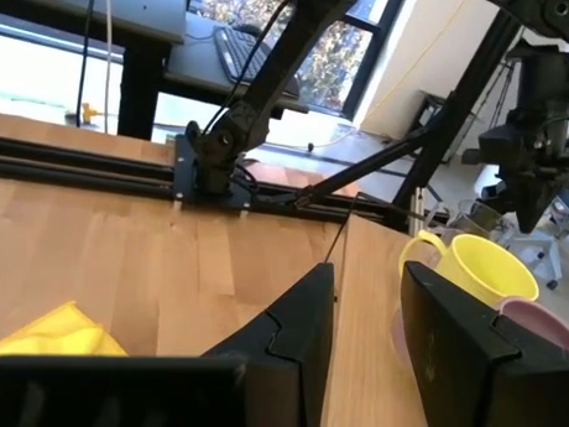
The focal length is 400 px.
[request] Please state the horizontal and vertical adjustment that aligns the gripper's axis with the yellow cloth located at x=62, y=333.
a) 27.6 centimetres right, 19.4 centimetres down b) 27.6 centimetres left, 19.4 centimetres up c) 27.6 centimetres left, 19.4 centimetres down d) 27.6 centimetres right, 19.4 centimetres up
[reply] c
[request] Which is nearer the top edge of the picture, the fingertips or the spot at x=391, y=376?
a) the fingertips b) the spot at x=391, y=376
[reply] a
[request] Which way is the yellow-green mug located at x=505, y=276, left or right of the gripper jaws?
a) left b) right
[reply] b
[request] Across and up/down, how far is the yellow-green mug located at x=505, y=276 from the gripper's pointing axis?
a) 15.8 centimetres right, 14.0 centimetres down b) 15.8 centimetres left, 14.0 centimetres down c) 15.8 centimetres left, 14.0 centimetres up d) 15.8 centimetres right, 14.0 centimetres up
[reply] a
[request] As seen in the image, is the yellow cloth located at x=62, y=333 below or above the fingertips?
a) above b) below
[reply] b
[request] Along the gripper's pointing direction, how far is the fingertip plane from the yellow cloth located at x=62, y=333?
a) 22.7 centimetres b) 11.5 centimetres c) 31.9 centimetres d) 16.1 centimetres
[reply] a
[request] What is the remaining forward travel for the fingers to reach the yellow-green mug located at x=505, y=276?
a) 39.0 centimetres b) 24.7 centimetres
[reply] b
